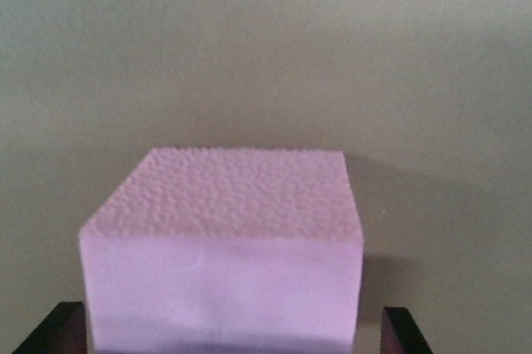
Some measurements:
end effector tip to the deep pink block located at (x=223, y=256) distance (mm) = 74
